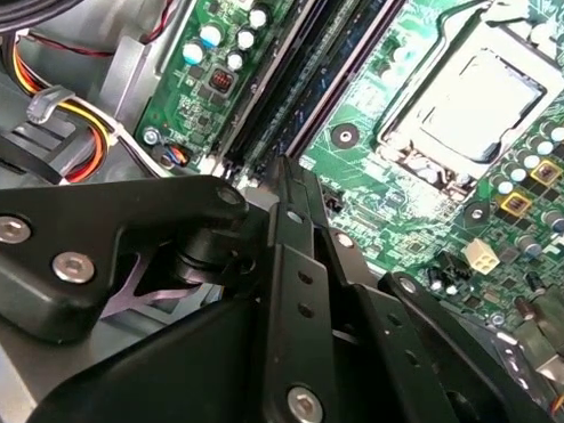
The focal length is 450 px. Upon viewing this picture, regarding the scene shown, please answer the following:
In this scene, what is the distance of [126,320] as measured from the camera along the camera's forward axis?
25.9cm

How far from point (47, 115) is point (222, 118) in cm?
6.9

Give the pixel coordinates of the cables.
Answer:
(99,141)

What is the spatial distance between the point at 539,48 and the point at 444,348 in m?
0.135

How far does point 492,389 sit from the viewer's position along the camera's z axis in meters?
0.093

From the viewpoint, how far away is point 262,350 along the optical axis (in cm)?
7.2

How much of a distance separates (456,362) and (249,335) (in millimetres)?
50

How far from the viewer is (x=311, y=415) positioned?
0.205 ft

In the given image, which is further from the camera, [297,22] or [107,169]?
[107,169]

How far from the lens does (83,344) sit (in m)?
0.071

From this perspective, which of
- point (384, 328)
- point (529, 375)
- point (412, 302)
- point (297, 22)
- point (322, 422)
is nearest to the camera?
point (322, 422)

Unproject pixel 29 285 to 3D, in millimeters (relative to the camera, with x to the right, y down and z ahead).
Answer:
(-38, 11, 65)

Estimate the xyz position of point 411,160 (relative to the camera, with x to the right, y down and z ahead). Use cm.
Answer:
(5.7, -2.3, 20.2)

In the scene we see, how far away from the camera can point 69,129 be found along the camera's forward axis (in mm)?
203

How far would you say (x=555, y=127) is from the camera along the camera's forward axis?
19.4 centimetres

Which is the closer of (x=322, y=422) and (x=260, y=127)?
(x=322, y=422)

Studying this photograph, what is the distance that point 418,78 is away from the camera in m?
0.185

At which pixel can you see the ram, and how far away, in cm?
(339, 47), 17.3 cm

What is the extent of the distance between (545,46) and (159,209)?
0.163 metres
